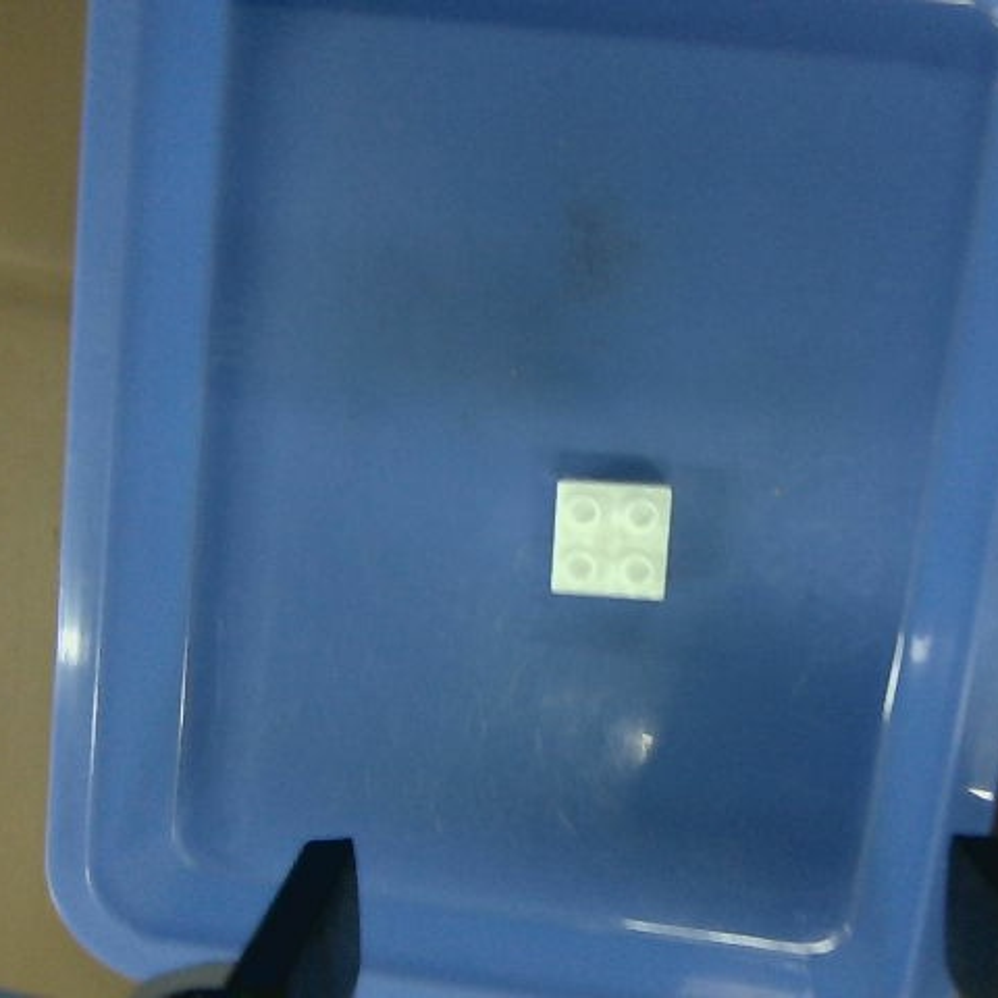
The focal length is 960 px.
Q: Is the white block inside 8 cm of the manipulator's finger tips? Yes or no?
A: No.
